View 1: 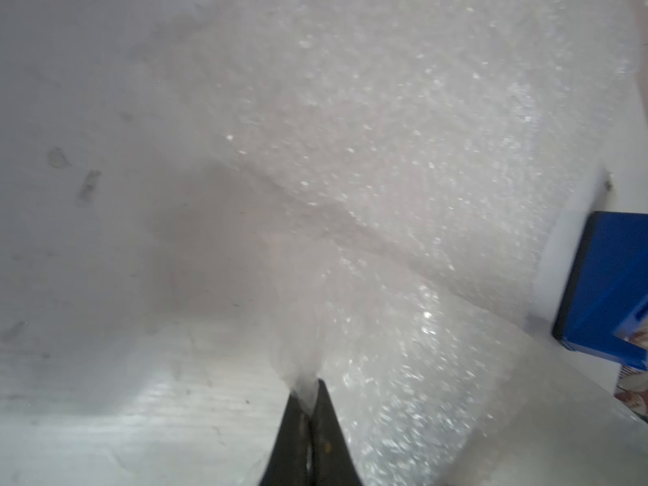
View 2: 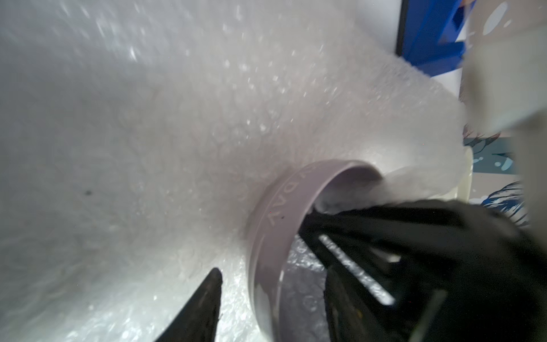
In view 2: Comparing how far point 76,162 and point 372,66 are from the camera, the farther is point 372,66.
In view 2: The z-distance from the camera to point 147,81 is 9.6 cm.
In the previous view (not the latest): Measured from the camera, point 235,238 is 10.8 cm away.
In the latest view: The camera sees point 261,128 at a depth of 13.9 cm.
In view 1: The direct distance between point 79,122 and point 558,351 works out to 47.4 cm.
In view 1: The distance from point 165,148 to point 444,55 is 16.1 cm.
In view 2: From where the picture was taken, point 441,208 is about 10.5 cm away.
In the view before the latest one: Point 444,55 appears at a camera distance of 16.2 cm.
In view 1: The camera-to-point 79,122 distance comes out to 7.7 cm.
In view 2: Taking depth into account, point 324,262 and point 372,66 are 21.5 cm apart.
